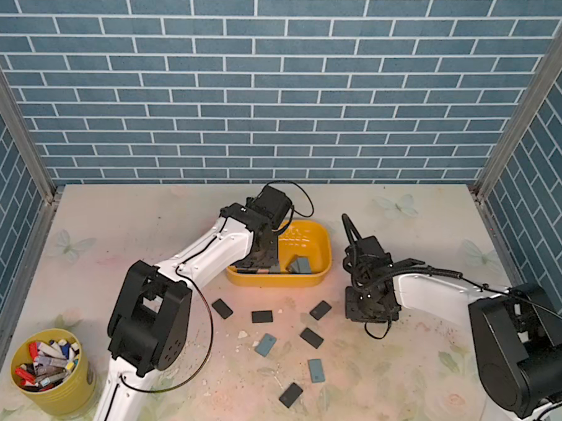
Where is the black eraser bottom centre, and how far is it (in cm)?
(287, 398), 87.4 cm
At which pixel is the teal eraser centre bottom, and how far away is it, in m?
(317, 375), 0.901 m
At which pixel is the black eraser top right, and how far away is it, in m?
(323, 308), 1.000 m
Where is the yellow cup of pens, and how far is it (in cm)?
(49, 368), 80.7 cm
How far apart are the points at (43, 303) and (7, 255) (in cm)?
16.3
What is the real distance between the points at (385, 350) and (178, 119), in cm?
70.2
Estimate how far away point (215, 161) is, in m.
1.196
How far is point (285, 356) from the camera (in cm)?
93.4
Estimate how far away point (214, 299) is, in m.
1.015
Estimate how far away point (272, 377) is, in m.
0.908
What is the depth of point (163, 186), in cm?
127.3
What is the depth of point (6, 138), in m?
1.075
